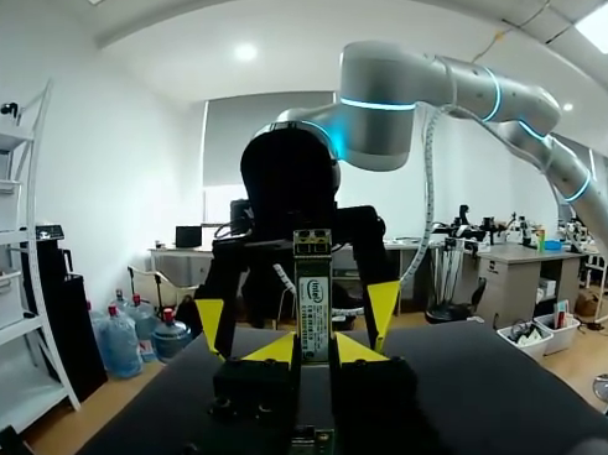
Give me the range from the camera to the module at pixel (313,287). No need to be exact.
11 cm
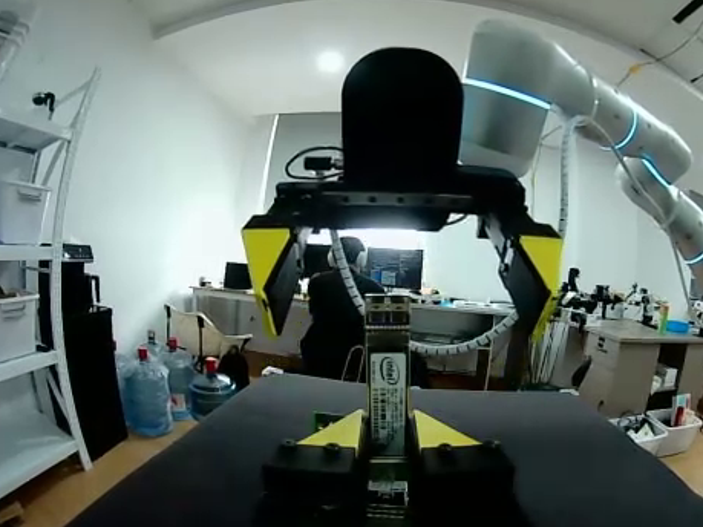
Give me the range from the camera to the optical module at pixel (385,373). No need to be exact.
10 cm
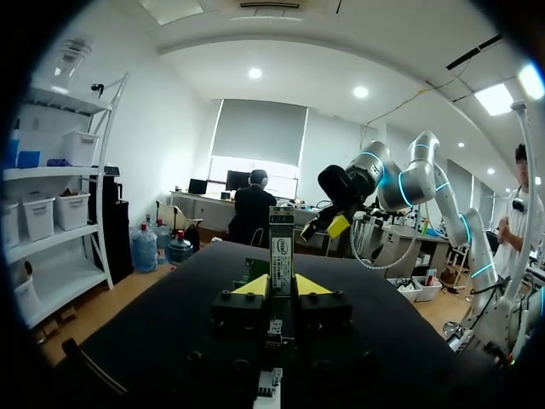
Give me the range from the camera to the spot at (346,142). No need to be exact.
296 cm
